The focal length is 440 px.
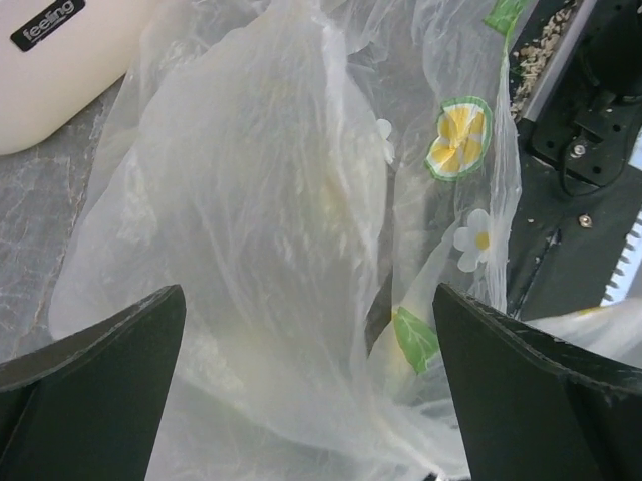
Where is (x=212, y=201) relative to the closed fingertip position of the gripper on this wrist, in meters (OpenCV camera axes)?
(-0.037, -0.034, 0.015)

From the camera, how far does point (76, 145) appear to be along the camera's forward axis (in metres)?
0.33

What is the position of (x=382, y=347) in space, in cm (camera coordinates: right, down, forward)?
(3.9, 6.8, 27.7)

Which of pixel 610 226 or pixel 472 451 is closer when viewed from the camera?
pixel 472 451

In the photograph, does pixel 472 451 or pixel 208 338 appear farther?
pixel 208 338

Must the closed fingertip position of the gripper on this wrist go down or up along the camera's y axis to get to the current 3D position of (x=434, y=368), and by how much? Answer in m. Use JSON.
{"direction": "down", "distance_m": 0.048}

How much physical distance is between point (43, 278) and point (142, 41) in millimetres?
184

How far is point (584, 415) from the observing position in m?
0.07

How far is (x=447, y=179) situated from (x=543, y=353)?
230 millimetres

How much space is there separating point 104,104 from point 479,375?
0.34 meters

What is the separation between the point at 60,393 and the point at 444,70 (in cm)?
27.8

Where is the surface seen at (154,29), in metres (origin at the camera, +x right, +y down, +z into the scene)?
(-0.114, -0.145, 0.294)

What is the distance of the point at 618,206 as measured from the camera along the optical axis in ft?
1.09

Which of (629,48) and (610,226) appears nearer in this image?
(629,48)

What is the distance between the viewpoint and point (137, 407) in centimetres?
10.9

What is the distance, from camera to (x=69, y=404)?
0.08 m

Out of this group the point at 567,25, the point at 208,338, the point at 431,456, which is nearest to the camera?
the point at 431,456

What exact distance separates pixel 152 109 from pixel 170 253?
63mm

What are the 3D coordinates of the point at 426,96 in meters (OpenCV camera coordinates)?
(0.071, -0.097, 0.293)

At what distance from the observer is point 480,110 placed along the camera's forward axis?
28.0cm

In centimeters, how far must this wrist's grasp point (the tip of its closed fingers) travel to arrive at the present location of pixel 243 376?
4.8

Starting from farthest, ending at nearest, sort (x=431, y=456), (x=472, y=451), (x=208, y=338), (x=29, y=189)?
(x=29, y=189), (x=208, y=338), (x=431, y=456), (x=472, y=451)

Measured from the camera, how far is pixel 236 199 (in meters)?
0.15

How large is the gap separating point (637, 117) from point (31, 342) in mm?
482

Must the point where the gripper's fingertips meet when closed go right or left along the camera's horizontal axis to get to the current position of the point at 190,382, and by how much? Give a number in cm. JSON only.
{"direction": "left", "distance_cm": 5.0}

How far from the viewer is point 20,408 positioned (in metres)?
0.07

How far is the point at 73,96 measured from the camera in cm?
30.1
